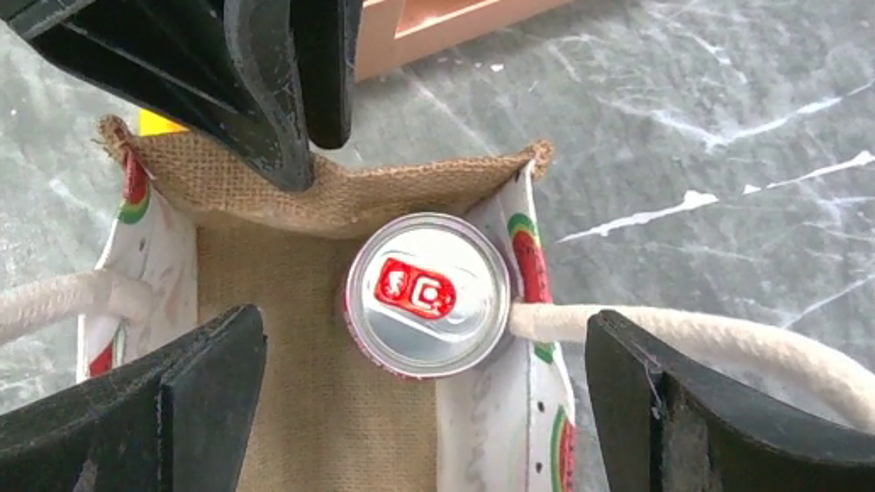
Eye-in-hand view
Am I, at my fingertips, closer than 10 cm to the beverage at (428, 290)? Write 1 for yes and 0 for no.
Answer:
1
